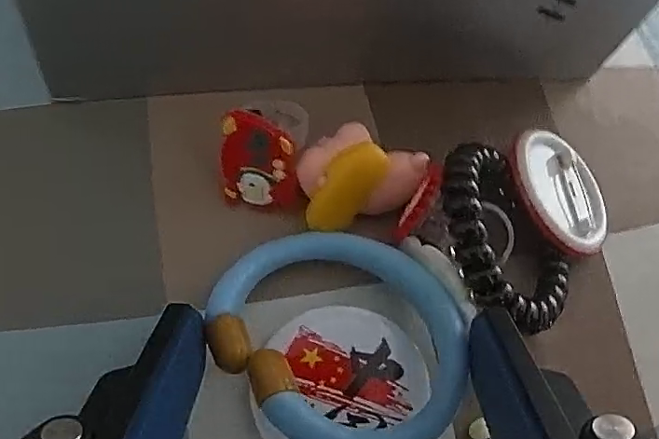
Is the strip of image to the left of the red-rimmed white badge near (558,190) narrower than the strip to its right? no
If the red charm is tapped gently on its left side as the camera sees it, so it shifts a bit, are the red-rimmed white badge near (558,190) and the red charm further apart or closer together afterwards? closer together
